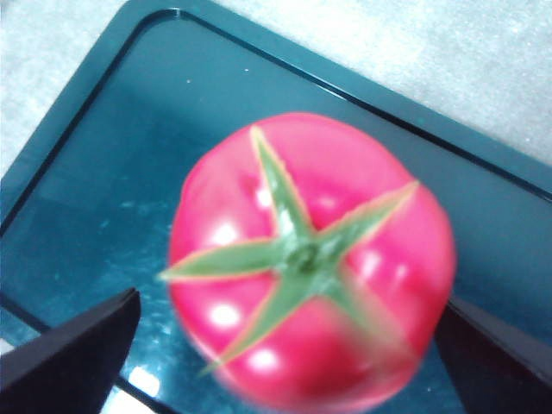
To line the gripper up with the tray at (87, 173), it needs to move 8.1 centimetres left.
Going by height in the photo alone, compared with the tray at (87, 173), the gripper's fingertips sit lower.
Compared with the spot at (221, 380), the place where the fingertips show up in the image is higher.
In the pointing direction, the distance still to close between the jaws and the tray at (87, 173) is 5.0 centimetres.
